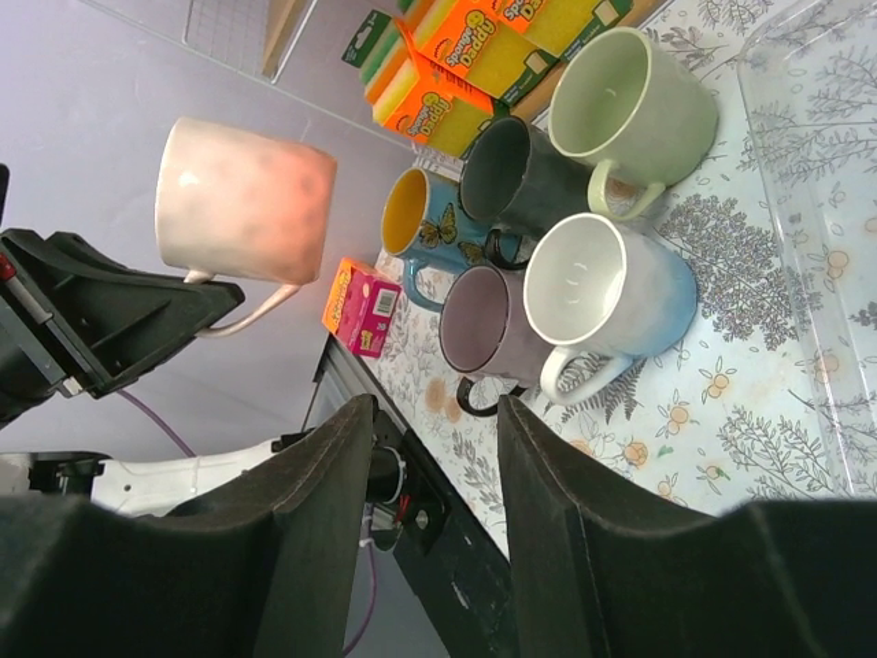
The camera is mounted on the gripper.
Operator: Measuring horizontal pixel position from the image's left edge, is the cream mug at pixel (241, 198) nearer to that edge than the dark mug at pixel (476, 339)?
Robot: yes
Operator: Picture this frame reflected across its horizontal center line. On which side of the pale green mug at pixel (640, 119), right or left, does the blue-grey mug at pixel (428, 232) land?
Robot: left
Operator: If you numbered the blue-grey mug at pixel (428, 232) and the pale green mug at pixel (640, 119) from right to left, which would get number 1: the pale green mug at pixel (640, 119) or the blue-grey mug at pixel (428, 232)?
Robot: the pale green mug
Operator: To carry the cream mug at pixel (241, 198) over to the dark mug at pixel (476, 339), should the arm head toward the right side of the frame?
Robot: yes
